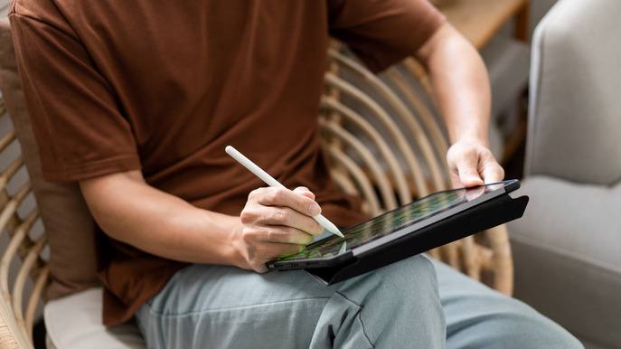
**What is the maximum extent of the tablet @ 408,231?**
0.253 metres

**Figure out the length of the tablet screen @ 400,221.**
0.242 metres

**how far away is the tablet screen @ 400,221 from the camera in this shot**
0.968 metres

